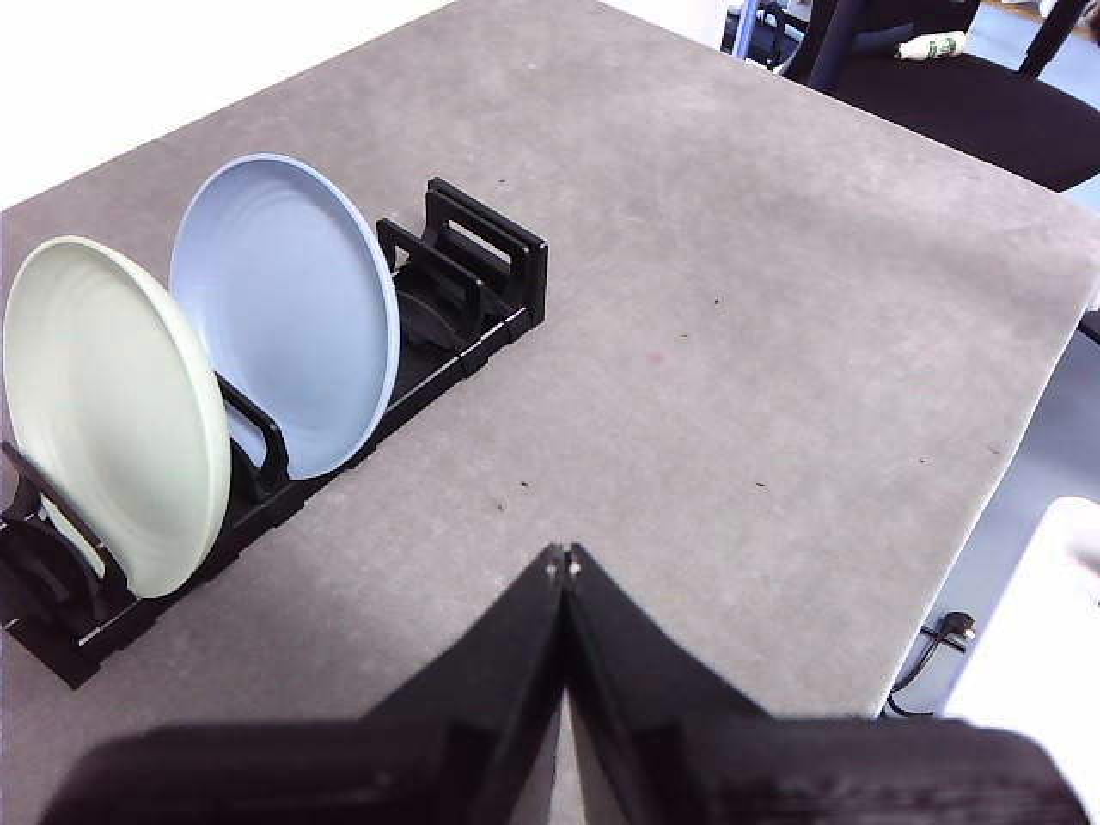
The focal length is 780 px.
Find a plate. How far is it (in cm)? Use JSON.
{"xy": [281, 279], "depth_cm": 49.9}
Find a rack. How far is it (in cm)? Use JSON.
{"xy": [483, 253], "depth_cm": 61.7}
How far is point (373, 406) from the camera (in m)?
0.468
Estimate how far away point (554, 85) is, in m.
0.857
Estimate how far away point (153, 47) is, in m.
0.715
